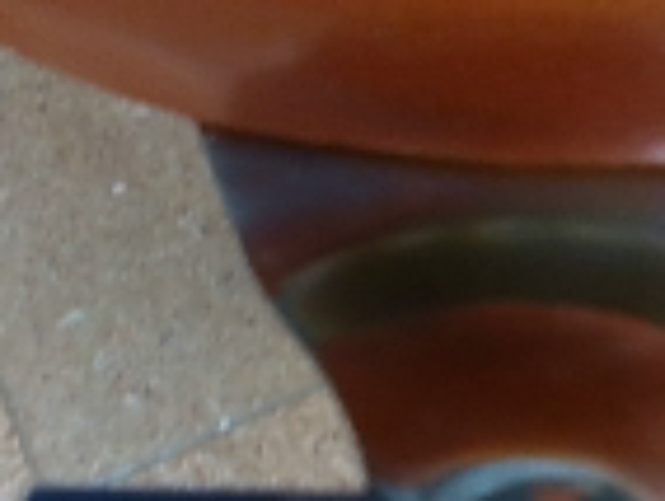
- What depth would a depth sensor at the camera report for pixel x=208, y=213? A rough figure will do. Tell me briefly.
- Roughly 27 cm.
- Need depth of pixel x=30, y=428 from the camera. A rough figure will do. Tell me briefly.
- Roughly 26 cm from the viewpoint.
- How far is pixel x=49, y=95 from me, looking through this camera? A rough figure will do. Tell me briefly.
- Estimated at 27 cm.
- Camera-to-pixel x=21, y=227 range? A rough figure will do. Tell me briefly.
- Approximately 27 cm.
